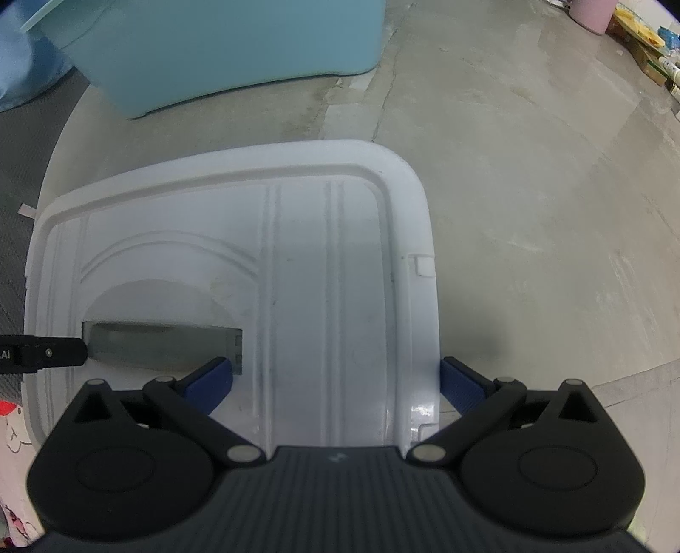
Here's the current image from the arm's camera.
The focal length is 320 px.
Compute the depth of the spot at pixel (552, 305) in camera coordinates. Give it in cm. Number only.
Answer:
17.9
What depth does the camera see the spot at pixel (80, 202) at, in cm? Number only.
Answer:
17.8
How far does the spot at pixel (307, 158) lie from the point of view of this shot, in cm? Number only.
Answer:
16.7
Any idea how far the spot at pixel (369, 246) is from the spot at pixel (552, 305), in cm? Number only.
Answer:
13.2
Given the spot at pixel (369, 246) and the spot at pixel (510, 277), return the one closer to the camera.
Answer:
spot at pixel (369, 246)
